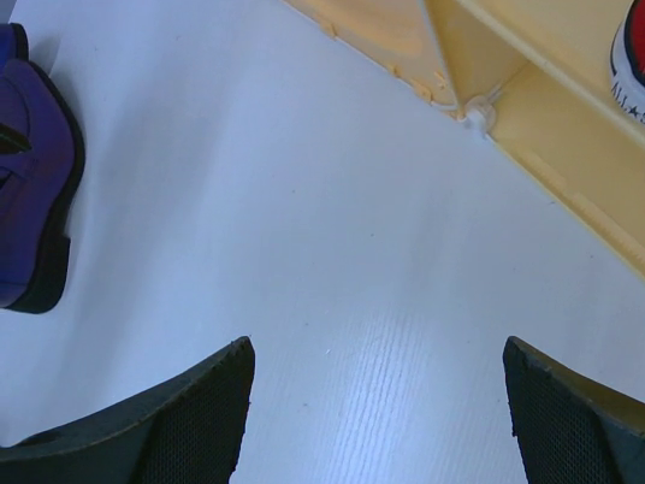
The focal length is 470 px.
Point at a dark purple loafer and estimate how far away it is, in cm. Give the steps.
Location: (41, 176)
Opposite edges: (42, 72), (42, 312)
Span in the image = 312 − 72 = 240 px
Physical span ≈ 26.9 cm
Distance from the camera = focal length × physical span / span in the image = 470 × 26.9 / 240 = 52.7 cm
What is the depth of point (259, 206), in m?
0.446
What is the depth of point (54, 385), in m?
0.496
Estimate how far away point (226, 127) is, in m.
0.478
